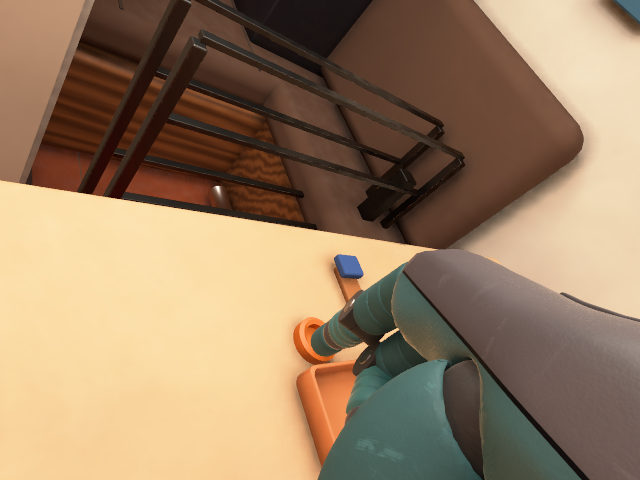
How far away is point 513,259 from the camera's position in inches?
48.16

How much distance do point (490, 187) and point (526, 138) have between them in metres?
0.144

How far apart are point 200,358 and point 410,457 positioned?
0.362 meters

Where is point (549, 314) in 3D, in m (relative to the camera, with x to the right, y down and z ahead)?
(0.039, 0.013, 0.075)

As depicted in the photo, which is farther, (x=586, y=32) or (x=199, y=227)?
(x=586, y=32)

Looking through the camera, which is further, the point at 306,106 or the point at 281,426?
the point at 306,106

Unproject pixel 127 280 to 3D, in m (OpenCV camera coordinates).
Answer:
(-0.178, 0.037, 0.405)

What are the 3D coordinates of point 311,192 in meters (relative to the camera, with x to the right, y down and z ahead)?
(-0.024, -0.137, 1.263)

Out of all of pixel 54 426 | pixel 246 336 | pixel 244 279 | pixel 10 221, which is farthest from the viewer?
pixel 244 279

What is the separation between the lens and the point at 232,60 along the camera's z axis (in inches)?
52.63

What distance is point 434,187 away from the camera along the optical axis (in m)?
1.216

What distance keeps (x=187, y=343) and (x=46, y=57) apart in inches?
23.31

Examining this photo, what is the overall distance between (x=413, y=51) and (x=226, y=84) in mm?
588

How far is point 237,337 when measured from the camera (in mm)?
446

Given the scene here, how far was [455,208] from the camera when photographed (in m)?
1.206

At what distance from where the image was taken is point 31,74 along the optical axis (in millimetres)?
728

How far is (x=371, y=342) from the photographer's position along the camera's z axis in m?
0.166

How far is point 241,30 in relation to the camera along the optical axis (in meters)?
1.493

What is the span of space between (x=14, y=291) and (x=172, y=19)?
0.540 m

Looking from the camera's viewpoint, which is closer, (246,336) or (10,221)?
(10,221)

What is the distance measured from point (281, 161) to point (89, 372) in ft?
3.804

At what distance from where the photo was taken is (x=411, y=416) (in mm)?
77

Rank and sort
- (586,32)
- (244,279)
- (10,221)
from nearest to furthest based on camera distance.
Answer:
(10,221) < (244,279) < (586,32)
